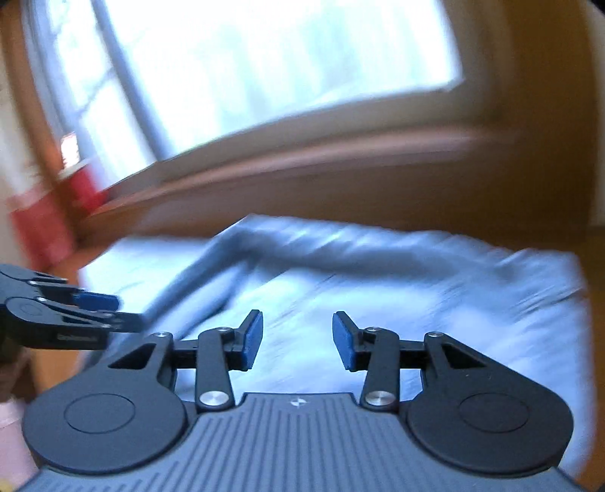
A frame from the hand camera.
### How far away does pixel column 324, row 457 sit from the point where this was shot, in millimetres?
Depth: 42 mm.

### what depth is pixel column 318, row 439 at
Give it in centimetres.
Close to 4.6 cm.

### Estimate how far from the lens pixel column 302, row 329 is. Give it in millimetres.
The depth is 220 mm.

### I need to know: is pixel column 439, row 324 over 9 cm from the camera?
yep

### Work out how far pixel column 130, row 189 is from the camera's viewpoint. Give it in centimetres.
75.0 cm or so.

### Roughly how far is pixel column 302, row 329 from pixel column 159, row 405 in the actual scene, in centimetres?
The distance is about 17.4 cm.

